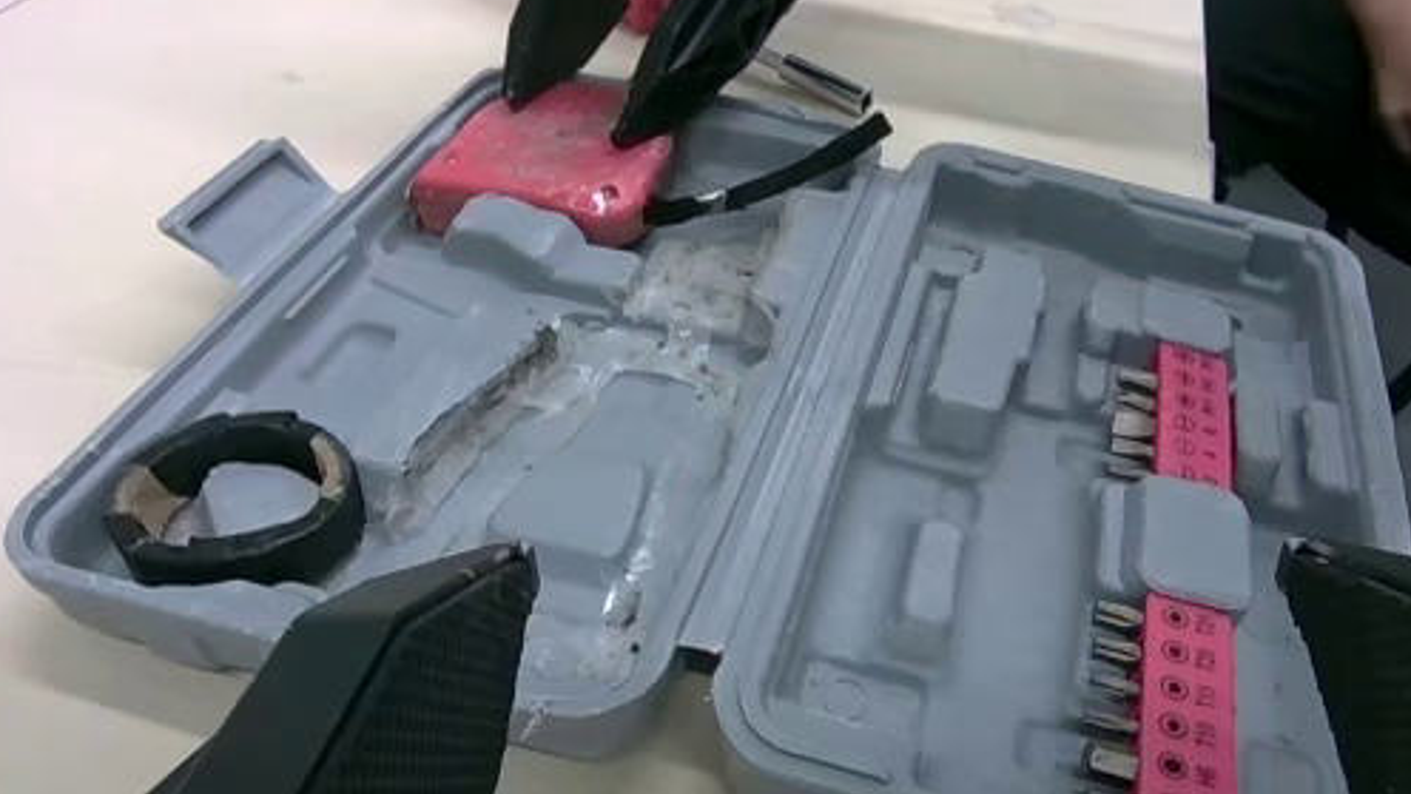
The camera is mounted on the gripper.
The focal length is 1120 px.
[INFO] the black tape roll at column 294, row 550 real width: 4.5 cm
